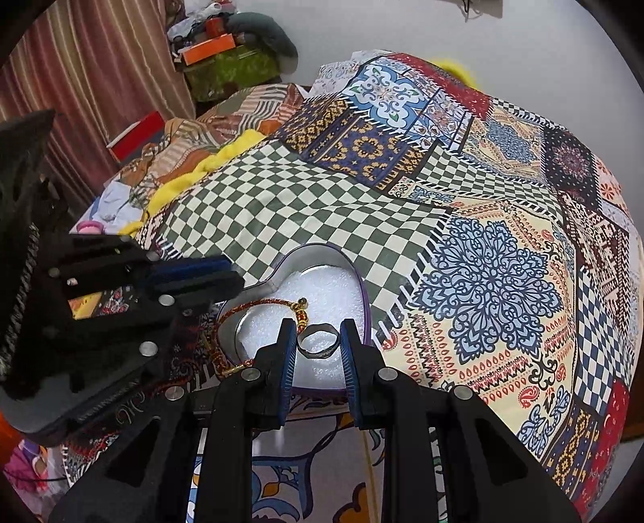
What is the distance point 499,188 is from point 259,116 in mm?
764

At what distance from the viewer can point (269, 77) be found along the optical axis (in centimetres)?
122.0

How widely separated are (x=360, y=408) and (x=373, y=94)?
41.6cm

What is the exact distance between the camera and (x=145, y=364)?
0.241ft

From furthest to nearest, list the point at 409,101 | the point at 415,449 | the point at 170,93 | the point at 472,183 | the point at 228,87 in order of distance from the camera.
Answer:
the point at 170,93 → the point at 228,87 → the point at 409,101 → the point at 472,183 → the point at 415,449

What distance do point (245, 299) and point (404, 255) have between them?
122 mm

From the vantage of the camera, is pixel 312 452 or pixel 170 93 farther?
pixel 170 93

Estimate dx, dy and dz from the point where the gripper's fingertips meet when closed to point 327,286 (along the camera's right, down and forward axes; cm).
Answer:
(0.8, -2.3, 3.9)

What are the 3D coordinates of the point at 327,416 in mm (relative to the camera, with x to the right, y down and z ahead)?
(9, 91, 131)

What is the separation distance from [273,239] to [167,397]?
169 mm

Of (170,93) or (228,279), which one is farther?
(170,93)

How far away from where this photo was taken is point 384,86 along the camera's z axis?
325 mm

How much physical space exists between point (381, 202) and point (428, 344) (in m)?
0.154

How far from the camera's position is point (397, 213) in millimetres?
228

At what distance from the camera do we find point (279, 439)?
0.120m

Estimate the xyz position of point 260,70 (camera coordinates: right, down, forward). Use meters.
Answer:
(-0.319, -1.180, 1.129)

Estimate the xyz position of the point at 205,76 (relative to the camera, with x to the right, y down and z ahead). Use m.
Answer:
(-0.623, -1.099, 1.024)

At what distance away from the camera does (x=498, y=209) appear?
0.197 metres

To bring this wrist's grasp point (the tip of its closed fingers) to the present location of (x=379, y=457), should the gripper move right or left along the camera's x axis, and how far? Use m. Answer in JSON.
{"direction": "right", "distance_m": 0.033}

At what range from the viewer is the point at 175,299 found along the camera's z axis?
105mm

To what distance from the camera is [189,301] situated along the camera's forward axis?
112 mm

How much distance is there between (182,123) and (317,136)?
2.335 ft

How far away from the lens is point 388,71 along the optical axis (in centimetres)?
32.4

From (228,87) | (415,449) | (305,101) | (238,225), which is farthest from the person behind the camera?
(228,87)

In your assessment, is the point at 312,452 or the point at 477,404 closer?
the point at 477,404

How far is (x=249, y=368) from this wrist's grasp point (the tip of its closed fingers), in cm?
5.3

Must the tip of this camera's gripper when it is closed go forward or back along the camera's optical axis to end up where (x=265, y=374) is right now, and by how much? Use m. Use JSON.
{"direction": "back", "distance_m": 0.049}
